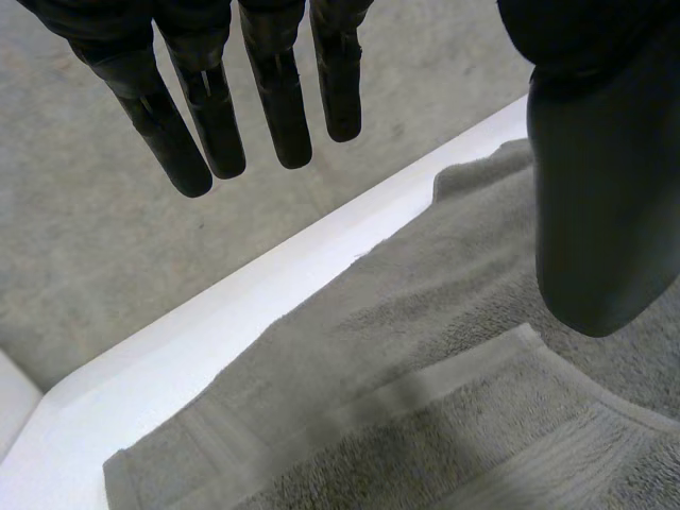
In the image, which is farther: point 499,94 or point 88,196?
point 499,94

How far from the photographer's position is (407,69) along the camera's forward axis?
2.664 ft

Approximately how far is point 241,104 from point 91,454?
0.554 metres

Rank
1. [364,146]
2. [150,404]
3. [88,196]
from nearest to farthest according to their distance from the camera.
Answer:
[150,404], [88,196], [364,146]

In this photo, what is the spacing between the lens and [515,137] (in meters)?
0.670

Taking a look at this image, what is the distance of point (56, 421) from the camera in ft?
1.792

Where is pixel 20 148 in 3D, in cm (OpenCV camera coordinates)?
(-47.5, -16.4, 61.2)

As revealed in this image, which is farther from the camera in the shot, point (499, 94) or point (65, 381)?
point (499, 94)

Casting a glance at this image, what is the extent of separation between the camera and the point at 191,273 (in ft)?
2.403

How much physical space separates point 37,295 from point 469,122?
2.815ft

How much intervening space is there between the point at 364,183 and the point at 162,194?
1.216 ft

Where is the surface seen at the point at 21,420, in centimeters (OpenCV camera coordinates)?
(-45.3, 23.0, 58.6)

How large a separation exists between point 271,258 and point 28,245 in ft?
1.224

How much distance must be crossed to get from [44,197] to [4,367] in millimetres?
264

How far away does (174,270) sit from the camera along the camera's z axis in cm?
72.1

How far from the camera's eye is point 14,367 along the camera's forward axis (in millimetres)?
644

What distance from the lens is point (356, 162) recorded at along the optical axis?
0.807 m

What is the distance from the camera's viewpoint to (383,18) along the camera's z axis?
77.6 centimetres

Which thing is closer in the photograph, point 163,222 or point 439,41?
point 163,222

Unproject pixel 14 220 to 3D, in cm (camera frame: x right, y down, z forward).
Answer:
(-49.4, -5.8, 62.5)

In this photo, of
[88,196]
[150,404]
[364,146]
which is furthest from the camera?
[364,146]

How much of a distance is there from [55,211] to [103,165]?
102 mm

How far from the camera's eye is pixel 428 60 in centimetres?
82.4
